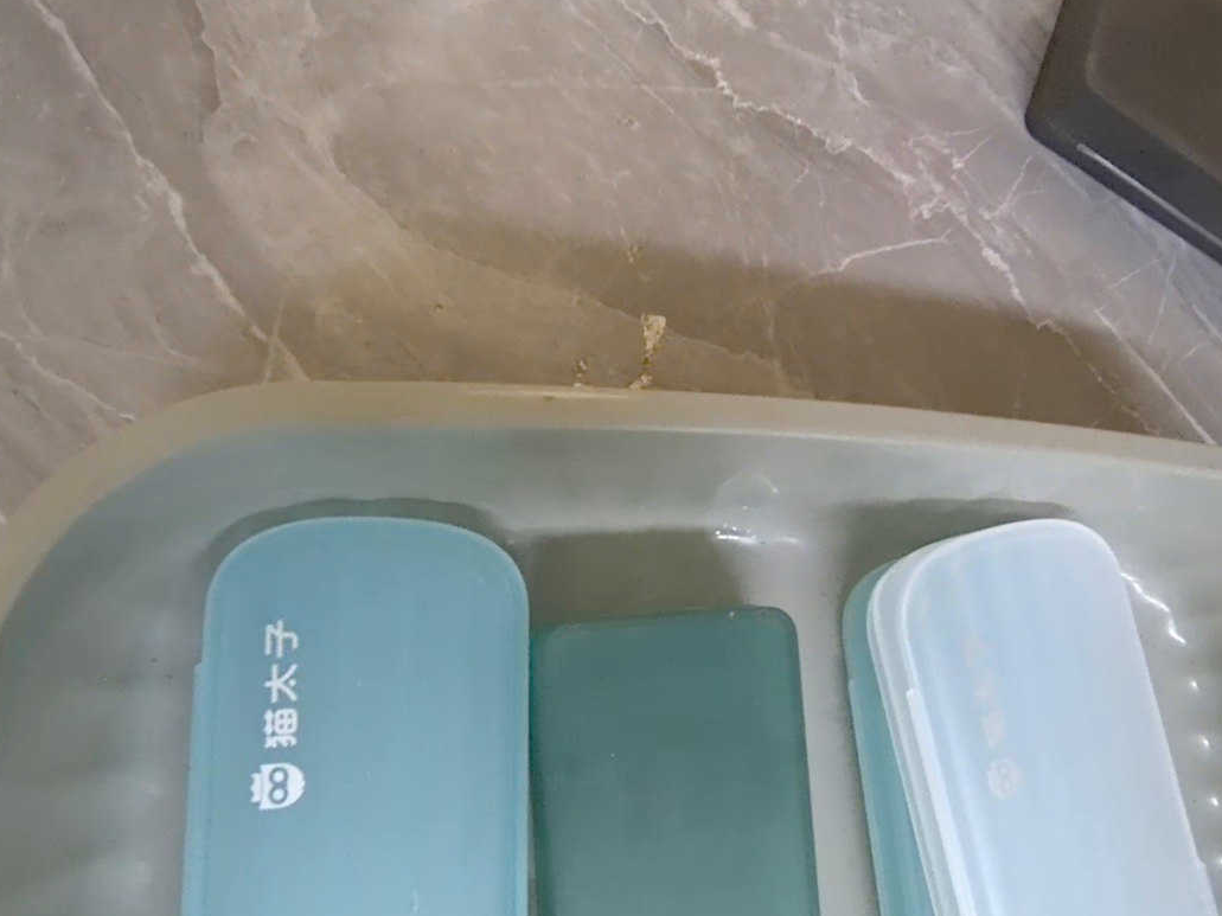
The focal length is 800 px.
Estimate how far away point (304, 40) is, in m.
0.223
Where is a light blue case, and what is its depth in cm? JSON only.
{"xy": [353, 817], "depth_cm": 17.9}
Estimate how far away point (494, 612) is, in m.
0.195
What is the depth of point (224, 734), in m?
0.175
